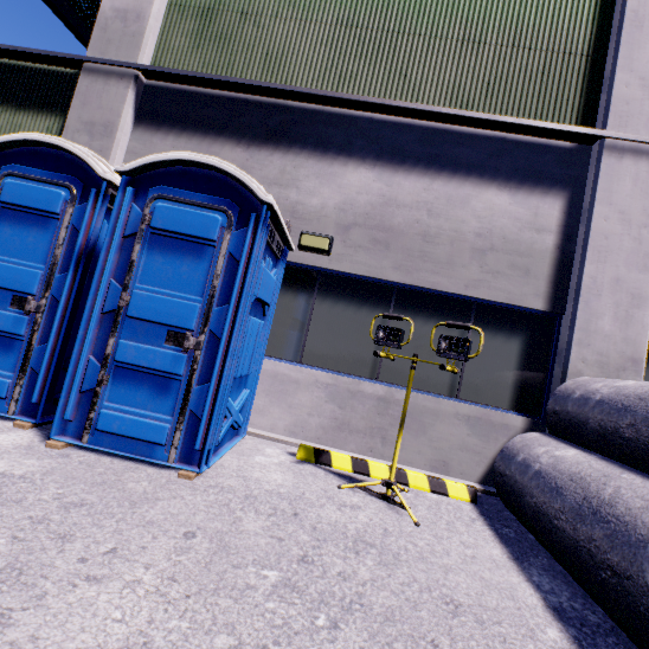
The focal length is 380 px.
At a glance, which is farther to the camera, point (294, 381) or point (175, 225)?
point (294, 381)

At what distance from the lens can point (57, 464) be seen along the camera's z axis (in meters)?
3.16

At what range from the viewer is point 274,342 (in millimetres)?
5715

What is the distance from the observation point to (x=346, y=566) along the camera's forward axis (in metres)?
2.55

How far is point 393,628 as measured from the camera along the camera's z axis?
2.05 m

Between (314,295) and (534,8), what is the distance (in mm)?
5517

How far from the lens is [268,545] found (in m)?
2.61

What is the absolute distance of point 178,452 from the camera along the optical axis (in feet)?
11.6

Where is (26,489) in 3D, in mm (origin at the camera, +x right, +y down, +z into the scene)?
(-2047, 1136, 2686)

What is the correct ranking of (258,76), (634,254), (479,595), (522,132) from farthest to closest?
(258,76) > (522,132) > (634,254) > (479,595)

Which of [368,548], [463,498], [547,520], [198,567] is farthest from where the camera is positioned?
[463,498]

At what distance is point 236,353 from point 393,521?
2.12m

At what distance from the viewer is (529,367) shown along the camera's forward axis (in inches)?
208

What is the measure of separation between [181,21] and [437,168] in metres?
4.91

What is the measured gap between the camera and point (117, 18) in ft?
20.2

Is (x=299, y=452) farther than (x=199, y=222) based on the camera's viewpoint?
Yes

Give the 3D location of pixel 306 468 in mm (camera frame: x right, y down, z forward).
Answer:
(-206, 1656, 4407)

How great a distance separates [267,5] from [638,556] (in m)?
8.13

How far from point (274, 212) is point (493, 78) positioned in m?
4.38

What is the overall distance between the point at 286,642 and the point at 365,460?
9.80ft

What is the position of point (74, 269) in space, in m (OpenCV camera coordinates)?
(-2.57, -0.57, 3.96)

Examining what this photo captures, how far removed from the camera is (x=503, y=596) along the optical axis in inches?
102

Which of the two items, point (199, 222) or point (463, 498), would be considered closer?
point (199, 222)
